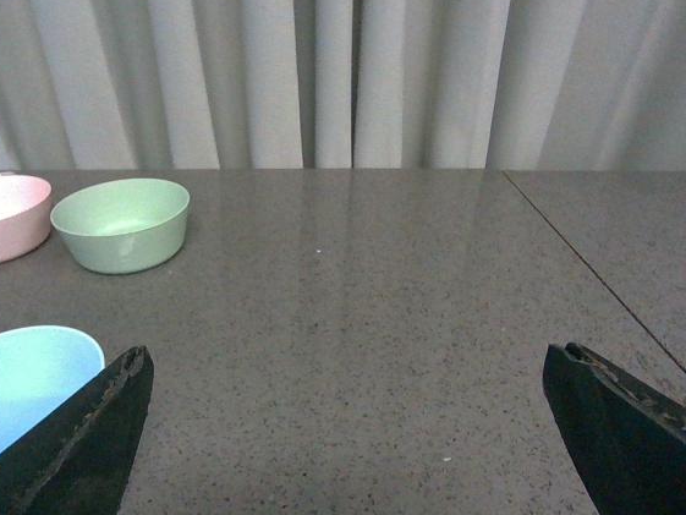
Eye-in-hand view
- the green bowl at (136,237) axial distance ahead of gripper: 10 inches.
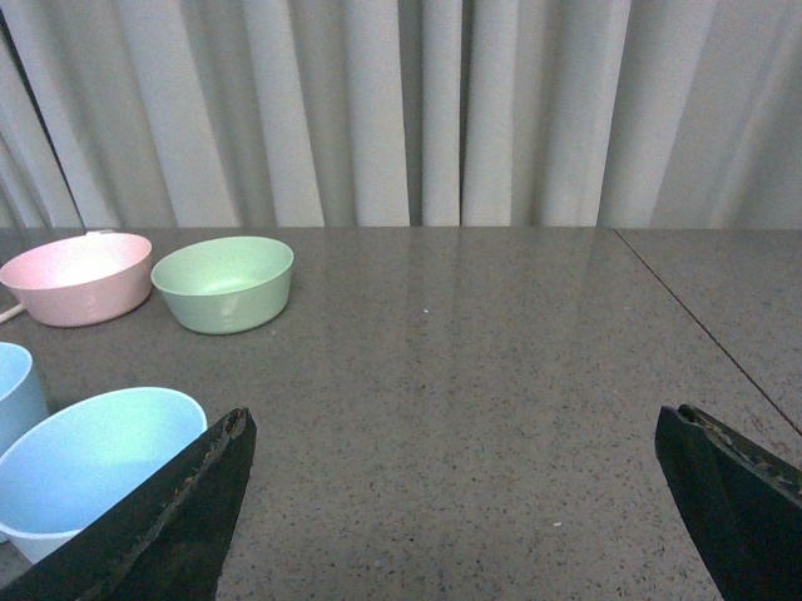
- the green bowl at (207,303) axial distance ahead of gripper: 10 inches.
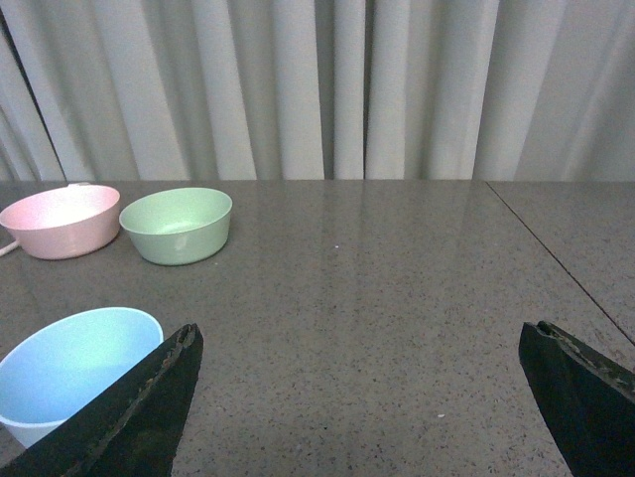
- the shallow pink bowl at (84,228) axial distance ahead of gripper: 11 inches.
